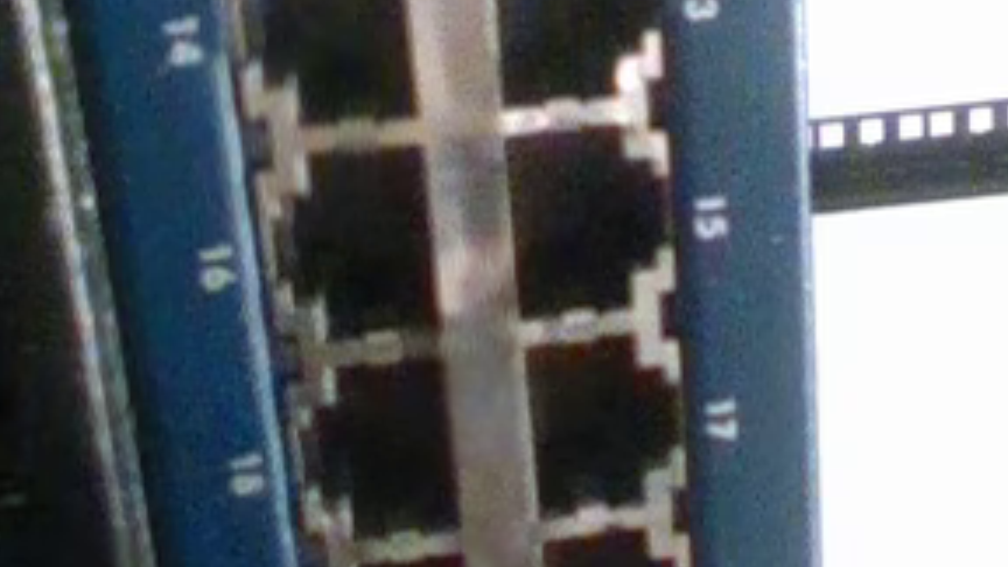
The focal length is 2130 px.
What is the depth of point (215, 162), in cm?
13.1
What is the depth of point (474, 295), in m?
0.137
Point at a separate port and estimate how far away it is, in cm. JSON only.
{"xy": [607, 414], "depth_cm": 14.3}
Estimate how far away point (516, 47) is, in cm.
13.3
